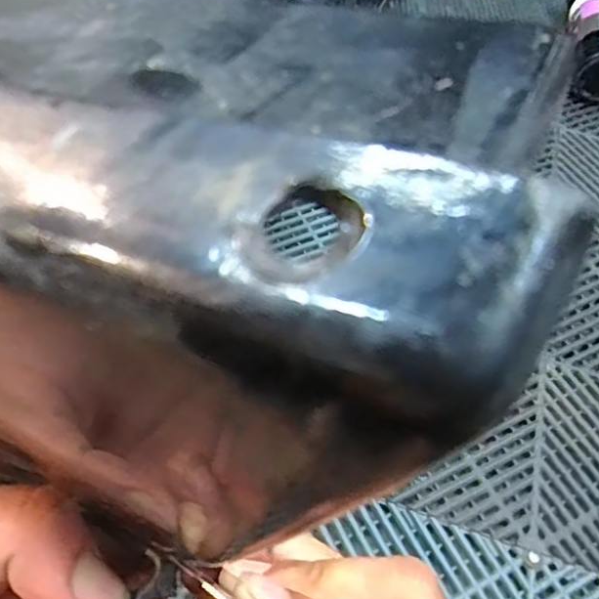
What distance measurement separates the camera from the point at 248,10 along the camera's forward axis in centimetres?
93.4

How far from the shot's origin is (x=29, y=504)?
14.6cm

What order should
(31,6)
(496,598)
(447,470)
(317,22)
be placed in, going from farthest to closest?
(317,22) → (31,6) → (447,470) → (496,598)

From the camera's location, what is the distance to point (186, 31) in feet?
2.890

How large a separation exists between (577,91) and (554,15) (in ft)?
0.641

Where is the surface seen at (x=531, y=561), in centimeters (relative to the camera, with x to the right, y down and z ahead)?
(19.2, 21.8, 53.7)

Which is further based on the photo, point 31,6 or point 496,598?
point 31,6

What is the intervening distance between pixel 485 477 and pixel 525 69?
0.651 metres

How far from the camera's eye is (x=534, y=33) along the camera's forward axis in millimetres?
992

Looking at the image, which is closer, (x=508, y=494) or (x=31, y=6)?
(x=508, y=494)

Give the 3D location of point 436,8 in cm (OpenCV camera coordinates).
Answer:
(21.8, -46.7, 101.1)

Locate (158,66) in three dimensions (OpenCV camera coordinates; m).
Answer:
(-0.198, -0.327, 0.869)

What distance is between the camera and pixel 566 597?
0.523 meters

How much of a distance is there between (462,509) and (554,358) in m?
0.202

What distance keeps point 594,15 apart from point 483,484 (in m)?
0.716

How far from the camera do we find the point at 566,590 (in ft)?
1.723

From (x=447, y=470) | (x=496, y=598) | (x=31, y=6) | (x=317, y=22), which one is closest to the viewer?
(x=496, y=598)

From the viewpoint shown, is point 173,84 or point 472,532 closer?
point 472,532

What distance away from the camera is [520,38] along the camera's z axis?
988 mm

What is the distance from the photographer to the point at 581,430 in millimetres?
617

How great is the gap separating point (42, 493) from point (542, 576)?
49.6 cm

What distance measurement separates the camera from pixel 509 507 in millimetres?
565

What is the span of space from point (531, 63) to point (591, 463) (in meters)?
0.623
